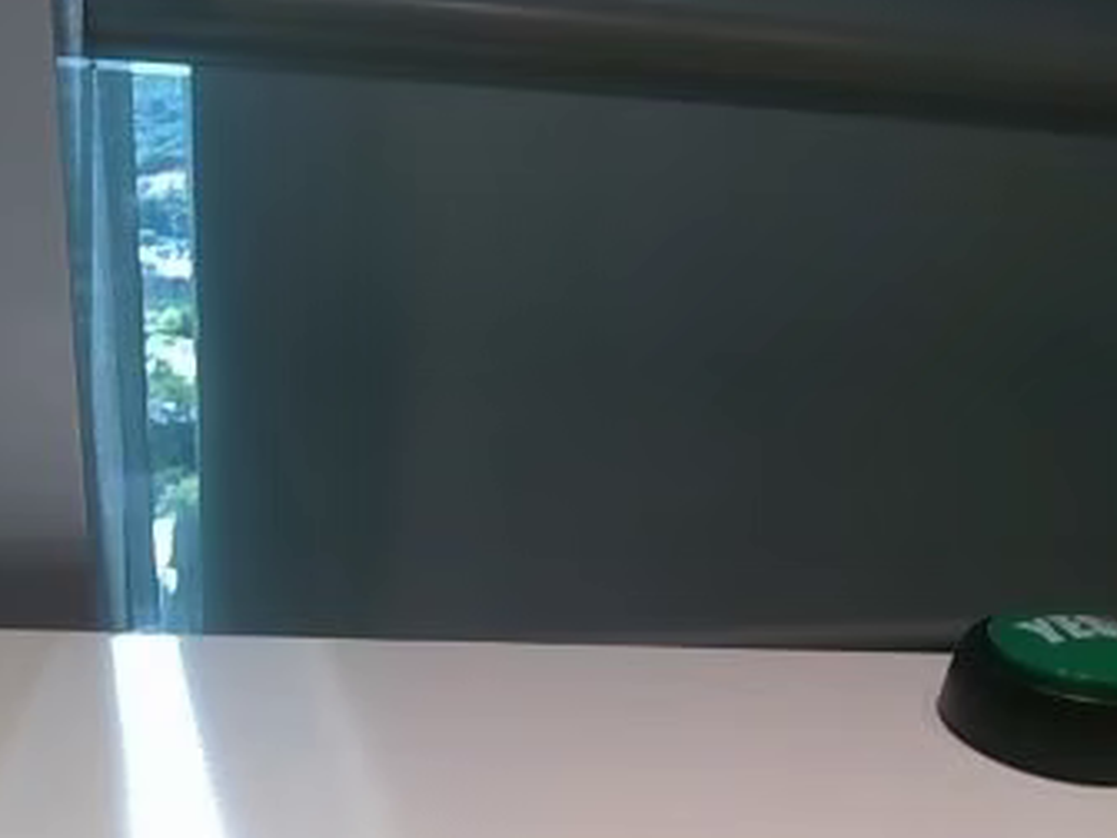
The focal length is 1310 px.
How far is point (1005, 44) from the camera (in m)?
0.714
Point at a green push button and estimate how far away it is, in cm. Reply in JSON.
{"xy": [1068, 693], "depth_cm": 44.1}
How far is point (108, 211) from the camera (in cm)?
64.7
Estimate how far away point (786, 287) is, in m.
0.986
